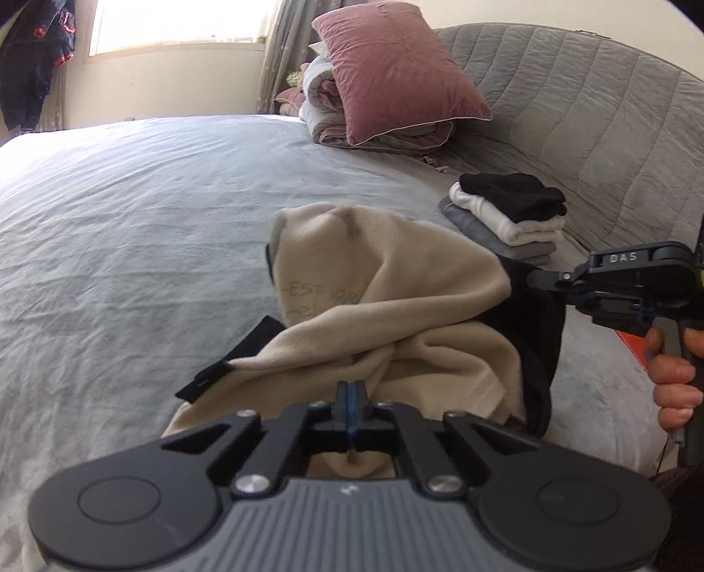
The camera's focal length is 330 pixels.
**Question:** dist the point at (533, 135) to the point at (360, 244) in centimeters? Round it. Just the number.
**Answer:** 85

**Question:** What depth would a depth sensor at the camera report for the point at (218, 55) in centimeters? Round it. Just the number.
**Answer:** 166

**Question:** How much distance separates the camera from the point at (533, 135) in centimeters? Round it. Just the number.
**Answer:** 72

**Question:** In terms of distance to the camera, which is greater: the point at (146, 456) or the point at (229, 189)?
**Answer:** point at (229, 189)

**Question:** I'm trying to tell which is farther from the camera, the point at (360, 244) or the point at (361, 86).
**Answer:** point at (361, 86)

